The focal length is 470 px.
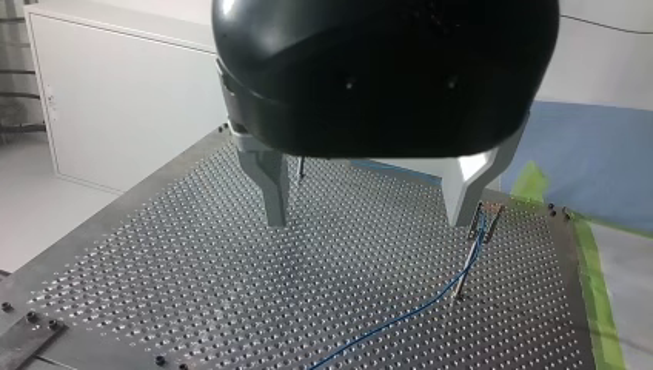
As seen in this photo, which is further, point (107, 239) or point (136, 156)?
point (136, 156)

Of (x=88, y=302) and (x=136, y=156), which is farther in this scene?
(x=136, y=156)

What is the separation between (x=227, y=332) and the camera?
0.60 m

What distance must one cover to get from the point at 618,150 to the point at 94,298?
4.066ft

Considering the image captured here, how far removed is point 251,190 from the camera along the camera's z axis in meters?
0.90

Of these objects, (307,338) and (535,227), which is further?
(535,227)

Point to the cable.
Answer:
(421, 309)

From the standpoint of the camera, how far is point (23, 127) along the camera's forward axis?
217.8cm

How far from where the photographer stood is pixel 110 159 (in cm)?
191.8

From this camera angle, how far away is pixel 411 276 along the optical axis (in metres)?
0.75

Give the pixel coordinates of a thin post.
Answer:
(473,248)

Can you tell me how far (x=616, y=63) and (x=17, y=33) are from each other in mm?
2311

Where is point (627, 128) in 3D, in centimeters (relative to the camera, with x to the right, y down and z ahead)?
(79.8, -19.1, 126.7)

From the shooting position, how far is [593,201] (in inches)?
43.78

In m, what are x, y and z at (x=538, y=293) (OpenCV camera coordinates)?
(0.331, 0.151, 0.754)

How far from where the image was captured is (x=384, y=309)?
2.214 feet

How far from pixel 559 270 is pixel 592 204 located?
14.84 inches

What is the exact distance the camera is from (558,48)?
1.43m

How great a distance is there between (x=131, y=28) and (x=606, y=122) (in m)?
1.53
